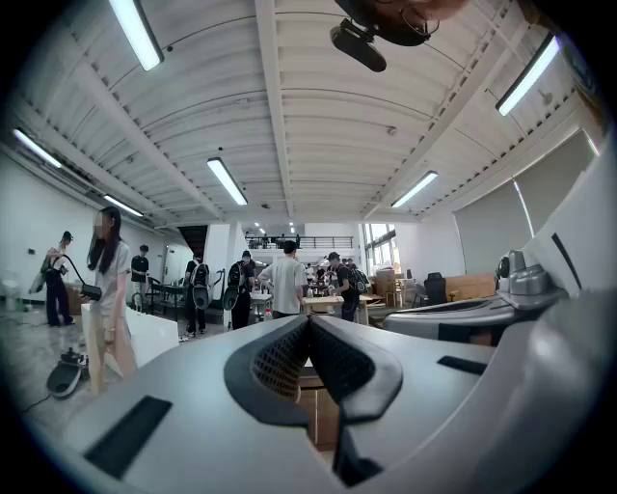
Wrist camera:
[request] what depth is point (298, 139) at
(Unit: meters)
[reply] About 1.684m from the camera.
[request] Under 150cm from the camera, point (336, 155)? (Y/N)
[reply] N
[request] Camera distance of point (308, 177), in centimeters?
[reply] About 242.6cm from the camera.
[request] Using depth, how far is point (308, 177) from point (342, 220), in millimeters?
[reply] It comes to 1718mm.
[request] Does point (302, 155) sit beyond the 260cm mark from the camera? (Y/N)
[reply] N
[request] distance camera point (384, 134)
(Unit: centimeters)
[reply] I'd estimate 150.3cm.
